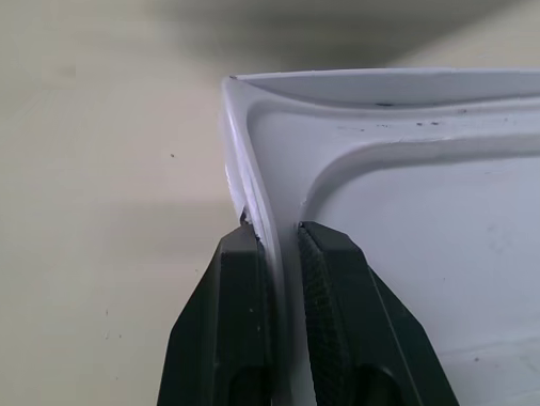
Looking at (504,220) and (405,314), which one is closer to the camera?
(405,314)

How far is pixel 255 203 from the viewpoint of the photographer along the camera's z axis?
92 mm

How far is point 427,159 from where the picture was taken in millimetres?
126

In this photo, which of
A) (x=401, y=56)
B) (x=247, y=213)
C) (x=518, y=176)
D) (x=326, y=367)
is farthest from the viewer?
(x=401, y=56)

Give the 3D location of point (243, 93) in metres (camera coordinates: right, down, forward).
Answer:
(-0.007, -0.030, 0.114)

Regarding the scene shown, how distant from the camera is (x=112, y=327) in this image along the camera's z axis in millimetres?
115

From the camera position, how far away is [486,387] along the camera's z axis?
9.7cm

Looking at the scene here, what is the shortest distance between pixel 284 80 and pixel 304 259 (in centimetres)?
5.7

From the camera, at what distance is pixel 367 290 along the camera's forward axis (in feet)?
0.229

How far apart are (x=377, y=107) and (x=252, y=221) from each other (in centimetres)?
6.1

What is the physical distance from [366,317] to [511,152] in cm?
9.7

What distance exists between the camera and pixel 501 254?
0.117m

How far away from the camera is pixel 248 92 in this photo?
4.52 inches

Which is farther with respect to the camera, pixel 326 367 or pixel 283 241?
pixel 283 241

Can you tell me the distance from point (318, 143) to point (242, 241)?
46mm

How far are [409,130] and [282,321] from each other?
7.4 centimetres

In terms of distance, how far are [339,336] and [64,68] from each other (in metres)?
0.154

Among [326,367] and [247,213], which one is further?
[247,213]

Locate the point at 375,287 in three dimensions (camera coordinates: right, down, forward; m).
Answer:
(0.017, 0.014, 0.071)

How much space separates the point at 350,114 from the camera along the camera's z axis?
0.125 m

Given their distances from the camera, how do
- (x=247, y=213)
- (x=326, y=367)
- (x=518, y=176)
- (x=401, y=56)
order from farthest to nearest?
(x=401, y=56), (x=518, y=176), (x=247, y=213), (x=326, y=367)

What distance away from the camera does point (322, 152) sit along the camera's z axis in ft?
0.376

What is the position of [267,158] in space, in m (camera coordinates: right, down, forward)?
(-0.001, -0.011, 0.108)
